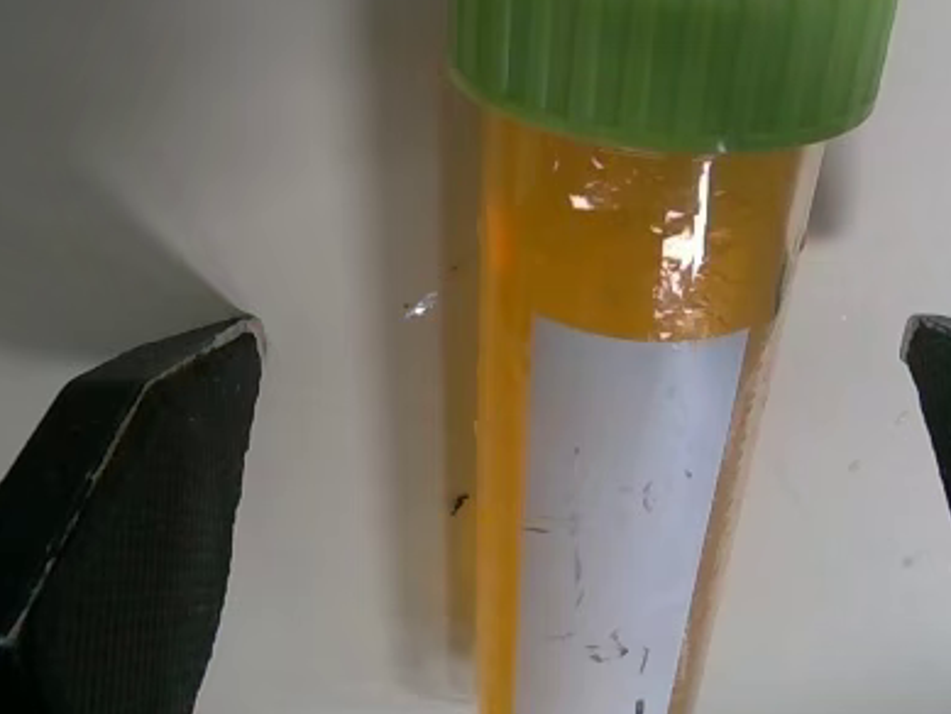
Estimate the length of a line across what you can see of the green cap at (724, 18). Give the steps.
Actual size ≈ 3.5 cm
Opposite edges: (453, 18), (891, 18)
Apparent size = 891 − 453 = 438 px
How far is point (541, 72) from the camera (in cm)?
7.3
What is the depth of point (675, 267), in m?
0.08
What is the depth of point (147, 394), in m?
0.07
